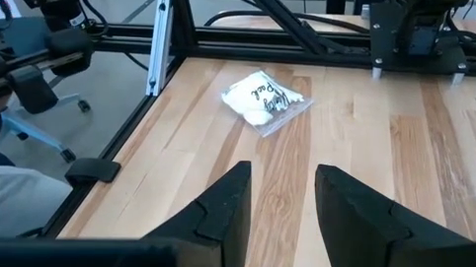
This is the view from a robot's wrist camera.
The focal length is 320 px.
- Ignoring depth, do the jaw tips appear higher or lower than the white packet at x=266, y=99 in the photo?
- The jaw tips are lower in the photo.
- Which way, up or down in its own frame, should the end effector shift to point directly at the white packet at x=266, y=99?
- You'd move down.
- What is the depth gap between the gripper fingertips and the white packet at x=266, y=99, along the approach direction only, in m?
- About 0.300 meters, forward only.
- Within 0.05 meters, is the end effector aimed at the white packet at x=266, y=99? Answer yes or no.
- no
